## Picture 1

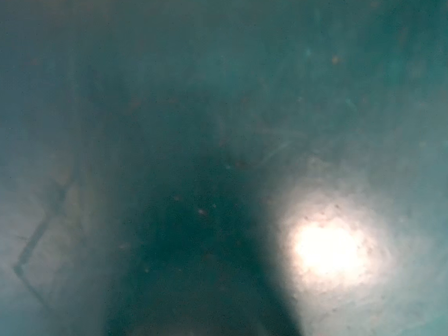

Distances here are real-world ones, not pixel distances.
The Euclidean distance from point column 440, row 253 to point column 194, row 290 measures 7.4 centimeters.
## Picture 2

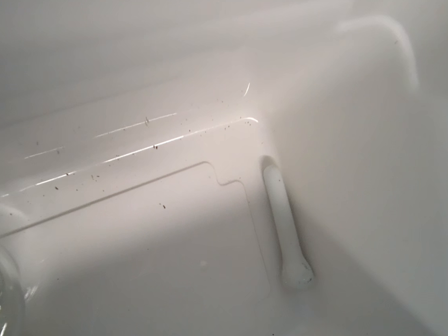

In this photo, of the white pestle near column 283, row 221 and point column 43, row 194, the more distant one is the white pestle near column 283, row 221.
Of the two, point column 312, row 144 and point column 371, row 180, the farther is point column 312, row 144.
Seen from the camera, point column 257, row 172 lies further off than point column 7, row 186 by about 7.3 centimeters.
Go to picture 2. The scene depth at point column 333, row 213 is 18.6 centimeters.
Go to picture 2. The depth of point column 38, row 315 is 13.7 centimeters.
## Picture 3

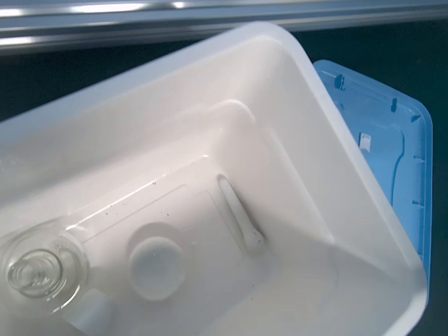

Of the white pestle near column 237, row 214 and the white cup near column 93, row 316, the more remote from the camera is the white pestle.
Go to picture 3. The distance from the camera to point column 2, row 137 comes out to 13.6 centimeters.
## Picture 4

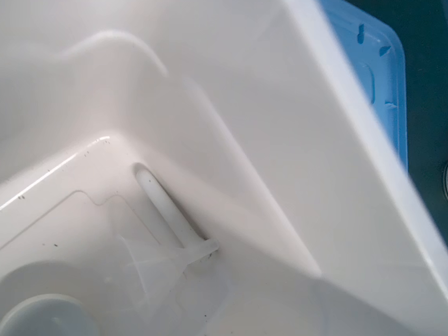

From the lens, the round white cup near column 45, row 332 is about 16.7 centimeters away.
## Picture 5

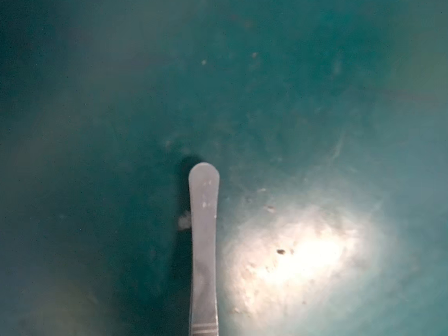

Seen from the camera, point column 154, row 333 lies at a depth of 8.9 centimeters.
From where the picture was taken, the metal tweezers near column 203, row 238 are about 8.9 centimeters away.
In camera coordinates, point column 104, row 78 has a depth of 8.3 centimeters.
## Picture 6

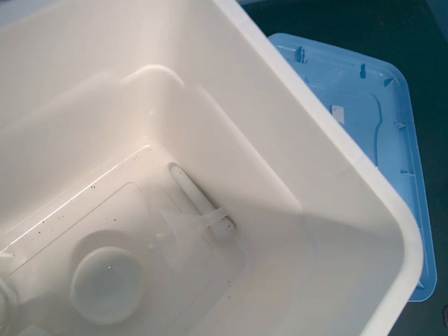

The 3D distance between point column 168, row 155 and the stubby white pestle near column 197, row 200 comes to 5.9 centimeters.
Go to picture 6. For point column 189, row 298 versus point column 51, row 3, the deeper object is point column 189, row 298.
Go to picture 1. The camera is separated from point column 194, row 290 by 7.8 centimeters.
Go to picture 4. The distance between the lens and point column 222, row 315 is 23.2 centimeters.
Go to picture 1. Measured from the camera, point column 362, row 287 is 8.2 centimeters away.
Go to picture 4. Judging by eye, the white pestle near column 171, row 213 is 22.1 centimeters from the camera.
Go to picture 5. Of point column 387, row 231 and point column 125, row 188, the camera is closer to point column 125, row 188.
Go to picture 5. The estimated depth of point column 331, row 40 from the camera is 9.8 centimeters.
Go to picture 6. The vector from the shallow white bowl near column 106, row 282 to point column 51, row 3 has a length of 20.2 centimeters.
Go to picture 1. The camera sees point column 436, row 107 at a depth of 7.2 centimeters.
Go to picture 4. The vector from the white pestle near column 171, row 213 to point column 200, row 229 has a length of 3.0 centimeters.
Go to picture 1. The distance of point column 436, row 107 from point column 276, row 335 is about 7.4 centimeters.
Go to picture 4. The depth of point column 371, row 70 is 38.6 centimeters.
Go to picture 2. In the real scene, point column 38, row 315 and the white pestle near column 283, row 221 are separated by 17.8 centimeters, point to point.
